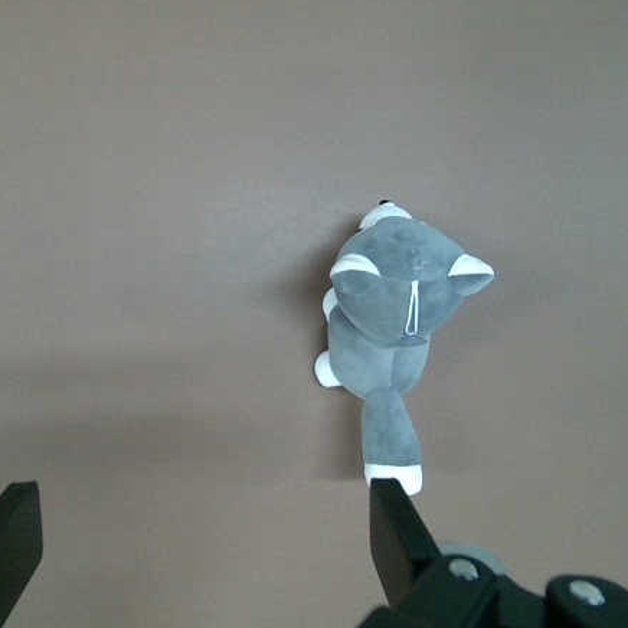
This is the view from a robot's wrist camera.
In the left-right direction, the toy @ <401, 275> is displaced from the claw by one hundred forty-six millimetres to the right.
The gripper's vertical error to the toy @ <401, 275>, expressed in its own frame, is thirty-two millimetres up.
In the pointing direction, the distance still to close between the jaws and the toy @ <401, 275> is three hundred eight millimetres.
